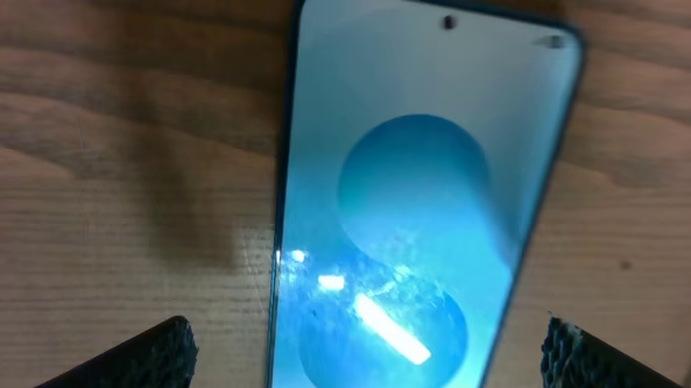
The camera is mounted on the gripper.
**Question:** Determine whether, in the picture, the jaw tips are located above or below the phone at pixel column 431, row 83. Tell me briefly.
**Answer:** The jaw tips appear below the phone at pixel column 431, row 83 in the picture.

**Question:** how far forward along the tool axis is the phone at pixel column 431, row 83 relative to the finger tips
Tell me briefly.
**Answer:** About 1.5 inches along the axis.

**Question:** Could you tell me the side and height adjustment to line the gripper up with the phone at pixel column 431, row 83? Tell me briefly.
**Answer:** The offset is 0.6 inches right and 2.3 inches up.

